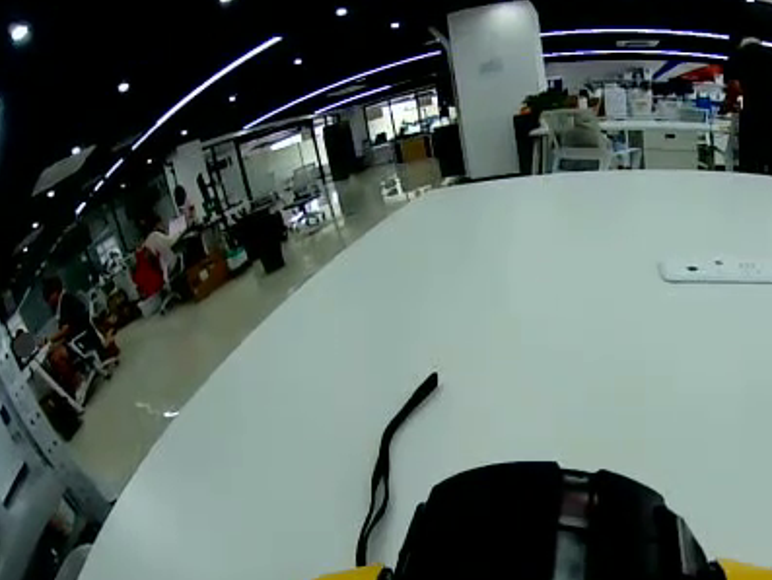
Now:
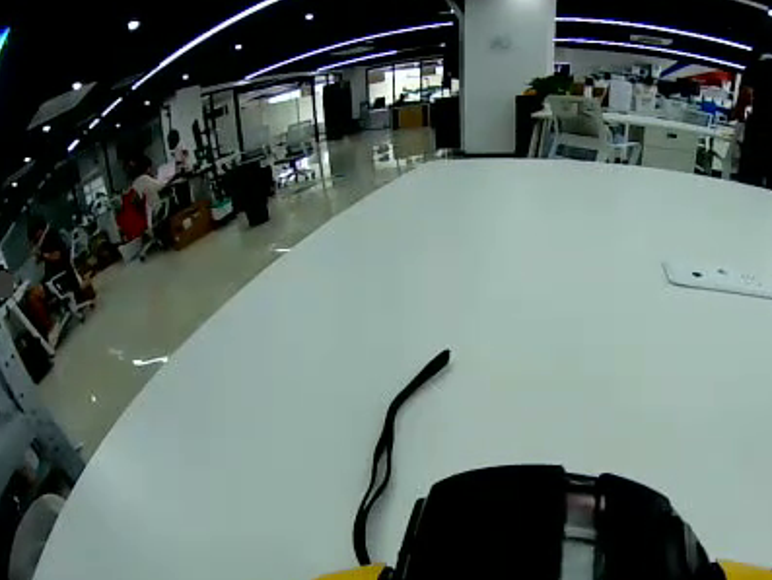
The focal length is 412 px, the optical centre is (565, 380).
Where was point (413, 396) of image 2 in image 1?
[406, 421]
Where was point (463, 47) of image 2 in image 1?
[454, 74]
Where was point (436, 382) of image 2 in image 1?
[428, 405]
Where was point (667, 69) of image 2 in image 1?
[659, 70]
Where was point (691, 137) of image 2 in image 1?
[689, 135]
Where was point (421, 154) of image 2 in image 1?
[428, 185]
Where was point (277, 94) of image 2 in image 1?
[277, 140]
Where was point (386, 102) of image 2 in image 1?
[387, 137]
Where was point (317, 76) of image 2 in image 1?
[316, 119]
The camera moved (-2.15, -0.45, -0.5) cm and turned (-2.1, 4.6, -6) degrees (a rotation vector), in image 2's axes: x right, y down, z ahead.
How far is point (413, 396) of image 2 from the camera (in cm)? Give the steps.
In image 1: (406, 421)
Lens distortion: too large to triangulate
Estimated depth ≈ 22.9 cm
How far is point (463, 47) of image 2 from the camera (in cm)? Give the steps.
In image 1: (454, 74)
Lens distortion: too large to triangulate
Estimated depth ≈ 375.4 cm
